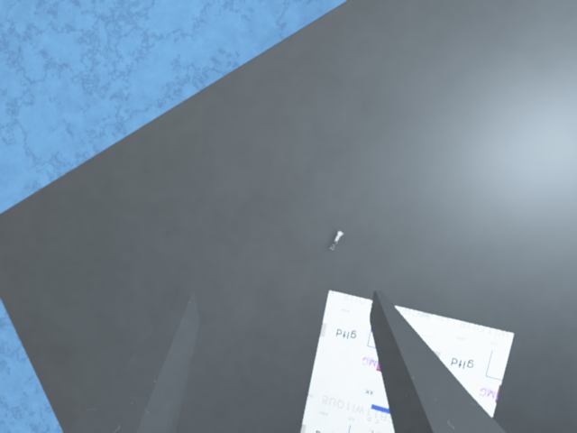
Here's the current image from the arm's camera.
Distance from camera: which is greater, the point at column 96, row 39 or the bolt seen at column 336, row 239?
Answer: the point at column 96, row 39
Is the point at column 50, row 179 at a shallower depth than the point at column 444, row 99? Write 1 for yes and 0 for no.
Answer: 0
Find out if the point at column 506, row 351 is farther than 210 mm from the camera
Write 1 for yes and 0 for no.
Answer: 1
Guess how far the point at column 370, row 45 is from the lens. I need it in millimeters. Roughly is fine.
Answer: around 379 mm
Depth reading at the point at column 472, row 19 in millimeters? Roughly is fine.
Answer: around 360 mm
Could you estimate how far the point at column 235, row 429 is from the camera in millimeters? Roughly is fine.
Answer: around 434 mm
